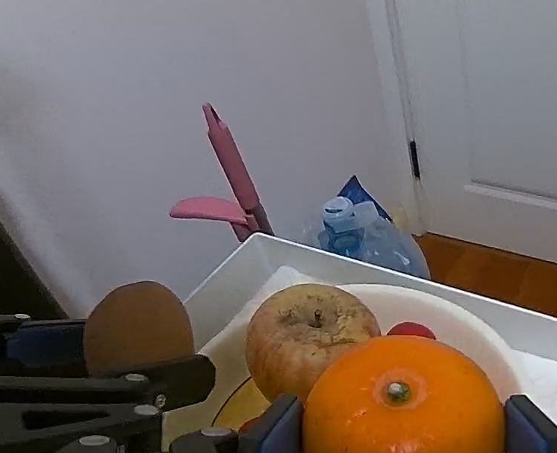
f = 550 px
Operator: Pixel (531, 53) further away than pixel (98, 271)? Return a boolean.
Robot: true
Operator: Which is further into the scene, pixel (372, 67) or pixel (45, 136)?
Robot: pixel (372, 67)
Operator: Which is the more faraway one, pixel (360, 121) or pixel (296, 116)?
Robot: pixel (360, 121)
Operator: Say the depth of pixel (443, 69).
Robot: approximately 120.3 cm
